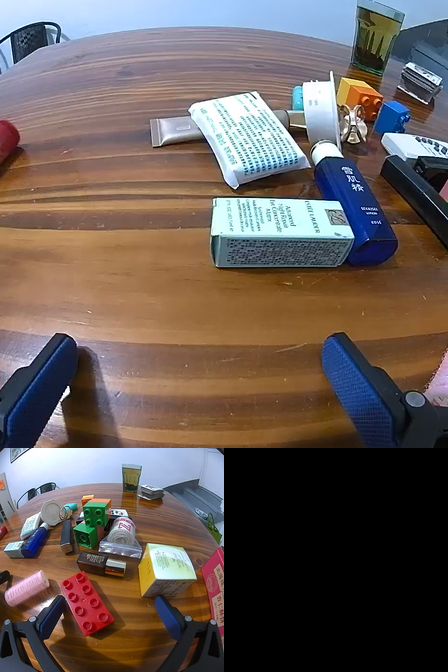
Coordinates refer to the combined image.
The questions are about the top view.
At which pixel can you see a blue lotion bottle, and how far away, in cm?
(353, 201), 14.5 cm

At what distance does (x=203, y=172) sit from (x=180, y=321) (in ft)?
0.327

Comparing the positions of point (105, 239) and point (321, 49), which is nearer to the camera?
point (105, 239)

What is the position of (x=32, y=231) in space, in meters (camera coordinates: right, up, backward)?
(-0.111, -0.002, -0.145)

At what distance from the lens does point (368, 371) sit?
0.254ft

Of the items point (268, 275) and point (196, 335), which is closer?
point (196, 335)

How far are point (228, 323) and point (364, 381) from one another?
0.062m

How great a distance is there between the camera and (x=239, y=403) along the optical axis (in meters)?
0.096

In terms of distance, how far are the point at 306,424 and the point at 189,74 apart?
34.6 centimetres

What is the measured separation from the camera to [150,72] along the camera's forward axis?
319mm

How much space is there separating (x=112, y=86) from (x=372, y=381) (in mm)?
342

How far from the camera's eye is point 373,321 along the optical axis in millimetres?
122

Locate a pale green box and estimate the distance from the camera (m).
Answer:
[280,232], 0.122 m

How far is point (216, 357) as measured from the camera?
0.108 metres

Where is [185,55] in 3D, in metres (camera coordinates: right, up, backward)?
(-0.050, 0.244, -0.370)

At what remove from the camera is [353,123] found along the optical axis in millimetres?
209

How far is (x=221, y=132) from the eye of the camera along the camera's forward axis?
0.582ft

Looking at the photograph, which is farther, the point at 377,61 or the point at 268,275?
the point at 377,61

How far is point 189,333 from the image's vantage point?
11.4 centimetres
